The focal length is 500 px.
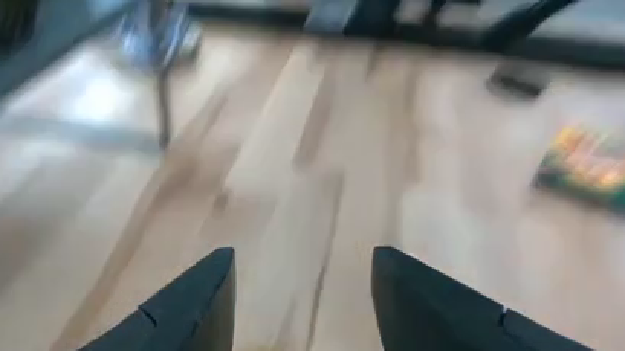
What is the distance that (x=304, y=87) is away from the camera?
1.675 ft

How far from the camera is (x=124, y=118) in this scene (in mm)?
436

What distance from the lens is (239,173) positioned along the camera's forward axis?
0.383 m

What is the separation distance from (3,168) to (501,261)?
0.369m

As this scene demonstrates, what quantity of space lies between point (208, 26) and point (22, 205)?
0.380 metres

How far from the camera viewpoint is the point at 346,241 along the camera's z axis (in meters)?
0.331

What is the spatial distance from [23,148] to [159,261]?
18.3 centimetres

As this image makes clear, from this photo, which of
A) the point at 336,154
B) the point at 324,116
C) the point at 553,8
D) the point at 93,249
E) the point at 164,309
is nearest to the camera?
the point at 164,309

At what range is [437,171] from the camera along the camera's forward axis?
0.408 metres

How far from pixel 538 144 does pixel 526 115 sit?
0.052 metres

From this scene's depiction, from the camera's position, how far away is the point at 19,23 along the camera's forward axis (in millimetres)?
224

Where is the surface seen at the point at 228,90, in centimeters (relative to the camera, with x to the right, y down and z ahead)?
(-8.5, -8.5, 49.3)

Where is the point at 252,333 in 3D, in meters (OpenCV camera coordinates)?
(-0.033, 0.086, 0.266)

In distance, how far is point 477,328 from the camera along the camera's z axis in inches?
2.82

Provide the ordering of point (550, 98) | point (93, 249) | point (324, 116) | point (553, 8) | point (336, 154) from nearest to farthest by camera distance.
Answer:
1. point (93, 249)
2. point (336, 154)
3. point (324, 116)
4. point (550, 98)
5. point (553, 8)

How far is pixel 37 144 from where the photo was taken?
0.394 m

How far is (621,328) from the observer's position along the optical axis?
0.296m

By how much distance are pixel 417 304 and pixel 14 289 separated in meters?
0.271

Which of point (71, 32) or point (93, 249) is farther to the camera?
point (93, 249)

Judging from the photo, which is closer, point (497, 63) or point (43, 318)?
point (43, 318)

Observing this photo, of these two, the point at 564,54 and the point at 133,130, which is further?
the point at 564,54

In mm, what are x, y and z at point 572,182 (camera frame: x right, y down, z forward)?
(198, 5, 400)

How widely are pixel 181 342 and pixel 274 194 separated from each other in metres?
0.304
